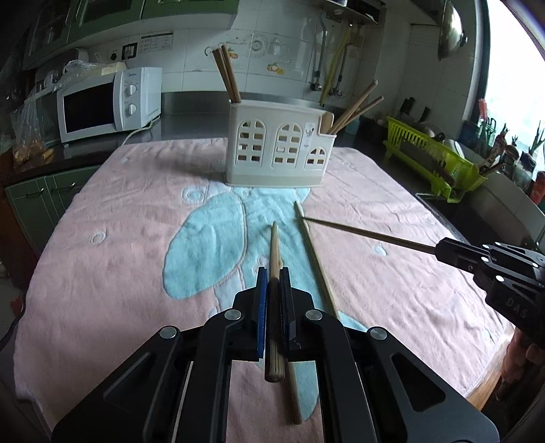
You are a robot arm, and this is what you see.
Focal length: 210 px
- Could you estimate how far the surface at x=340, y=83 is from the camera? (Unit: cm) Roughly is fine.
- 101 cm
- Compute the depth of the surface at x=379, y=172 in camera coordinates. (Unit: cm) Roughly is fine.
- 57 cm
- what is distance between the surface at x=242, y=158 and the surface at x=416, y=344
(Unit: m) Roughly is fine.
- 0.37 m
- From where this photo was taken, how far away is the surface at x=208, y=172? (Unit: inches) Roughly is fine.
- 15 in
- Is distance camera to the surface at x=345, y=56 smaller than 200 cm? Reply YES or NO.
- YES
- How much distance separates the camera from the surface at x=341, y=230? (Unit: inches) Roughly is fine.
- 12 in
